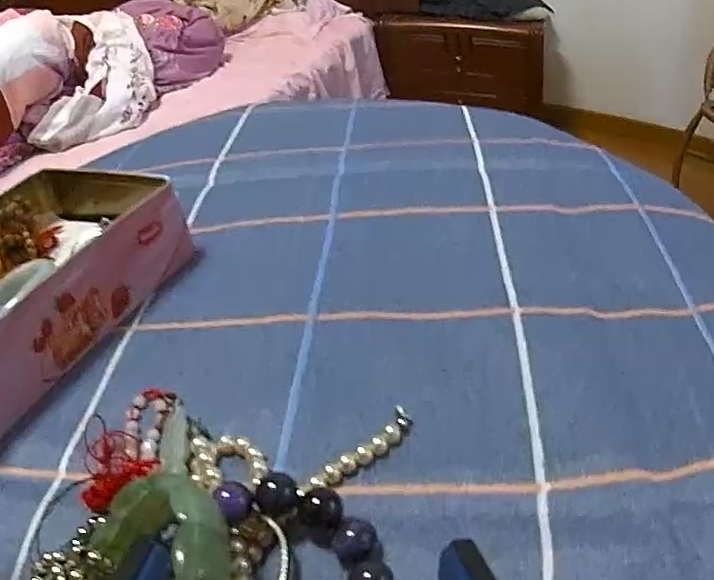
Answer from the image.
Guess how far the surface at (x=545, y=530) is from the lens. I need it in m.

0.154 m

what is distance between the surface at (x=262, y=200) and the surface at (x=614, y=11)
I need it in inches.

77.5 in

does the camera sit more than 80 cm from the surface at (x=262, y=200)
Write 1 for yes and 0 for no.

0

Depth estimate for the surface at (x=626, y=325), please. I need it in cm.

22.5 cm

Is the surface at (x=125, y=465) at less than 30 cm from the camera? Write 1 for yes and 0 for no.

1

